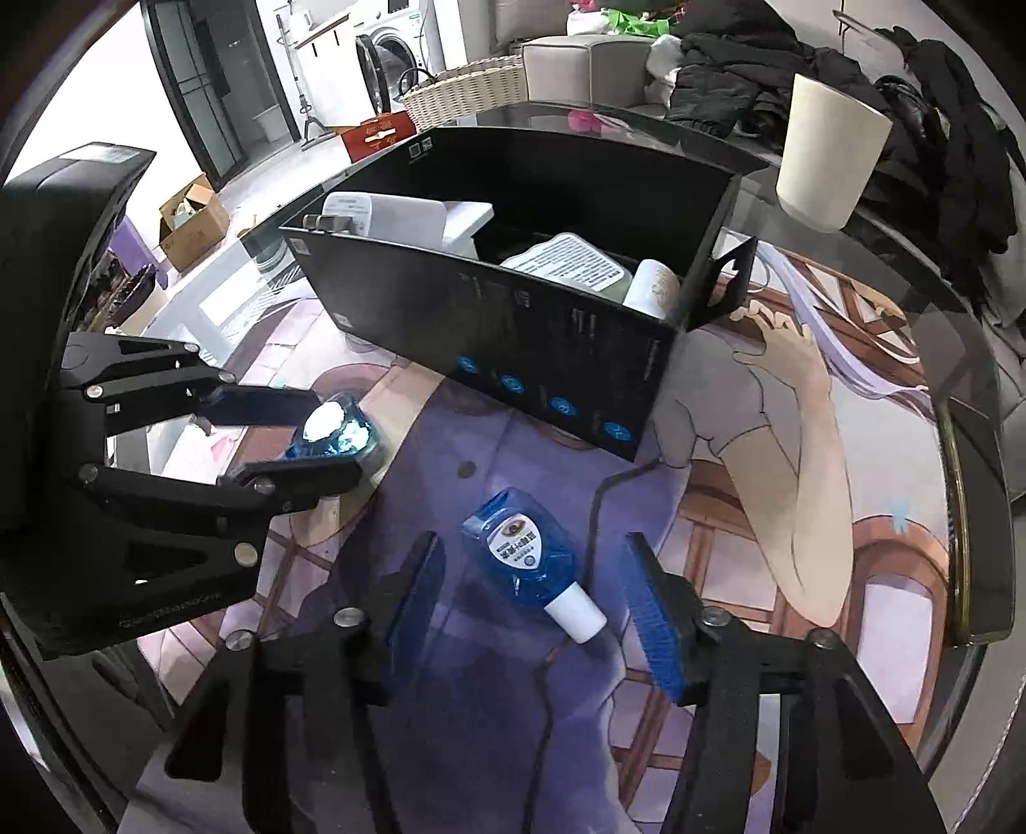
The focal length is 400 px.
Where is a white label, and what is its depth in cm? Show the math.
Pixel: (514, 543)
Opposite edges: (500, 526), (540, 563)
Size in the image = √((540 - 500)² + (563 - 526)²) = 54 px
Physical size ≈ 1.7 cm
Depth = focal length · physical size / size in the image = 400 · 1.7 / 54 = 12.6 cm
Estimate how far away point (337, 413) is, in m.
0.155
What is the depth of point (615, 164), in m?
0.154
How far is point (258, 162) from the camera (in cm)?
187.7
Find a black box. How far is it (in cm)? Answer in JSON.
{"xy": [575, 360], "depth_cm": 11.6}
